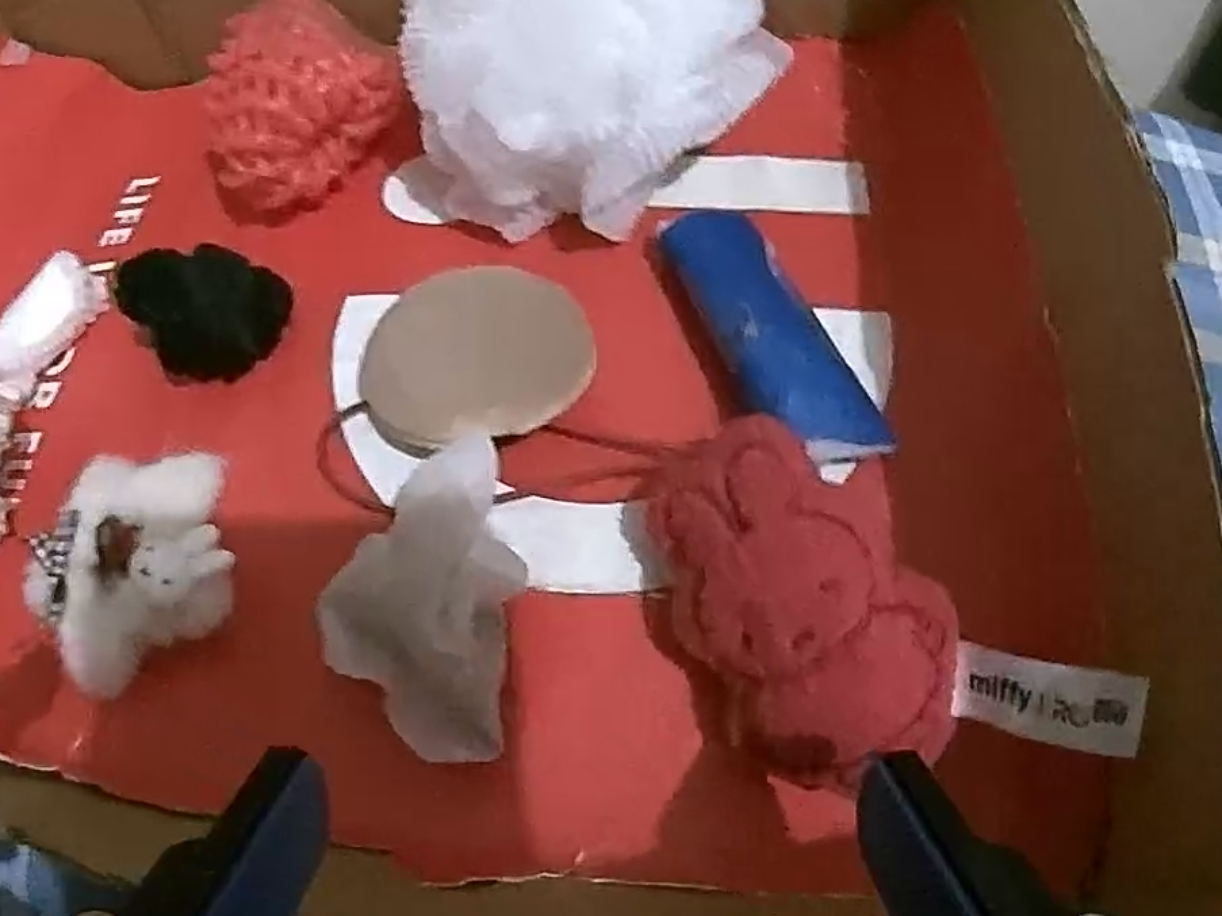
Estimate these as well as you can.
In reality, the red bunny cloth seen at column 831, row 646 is 0.039 m wide.
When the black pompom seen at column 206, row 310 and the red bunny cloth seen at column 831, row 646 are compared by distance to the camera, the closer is the red bunny cloth.
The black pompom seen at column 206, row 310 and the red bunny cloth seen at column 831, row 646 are 0.158 m apart.
